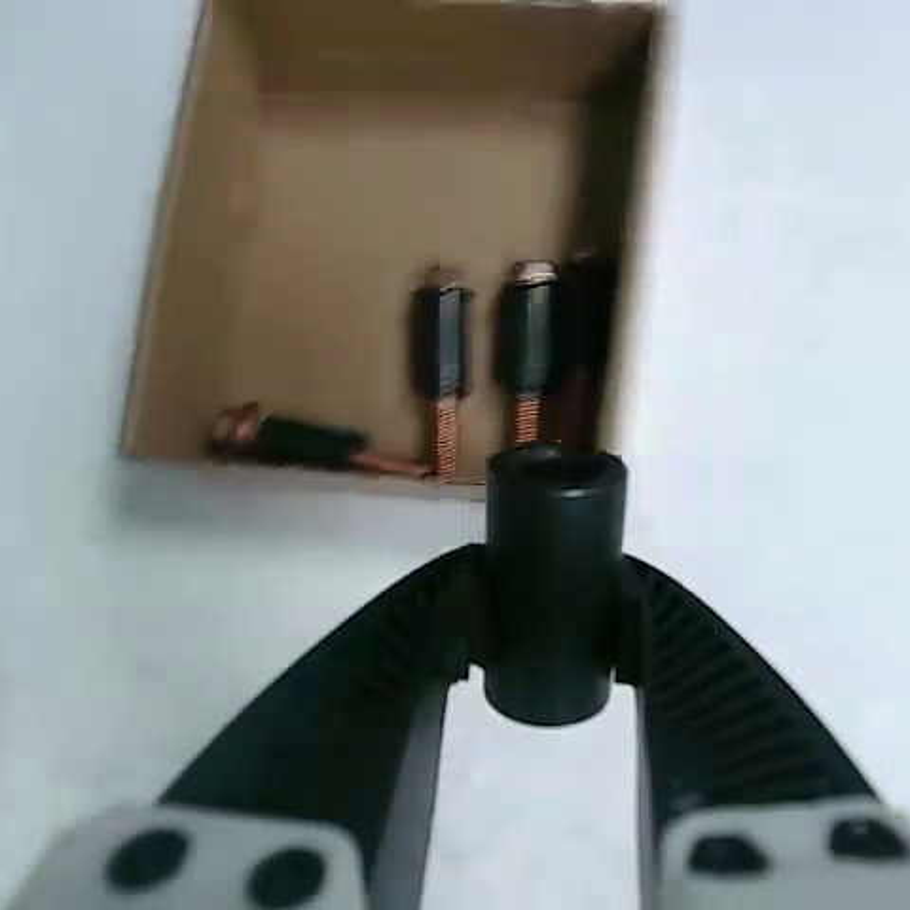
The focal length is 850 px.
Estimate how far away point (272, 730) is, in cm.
8.4
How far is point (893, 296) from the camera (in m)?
0.300
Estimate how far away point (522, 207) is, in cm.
31.4
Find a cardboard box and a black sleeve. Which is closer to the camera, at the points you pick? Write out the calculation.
Cardboard box: at (165, 306), depth ≈ 27.6 cm
Black sleeve: at (556, 550), depth ≈ 10.8 cm
Comparison: 10.8 < 27.6
Answer: black sleeve
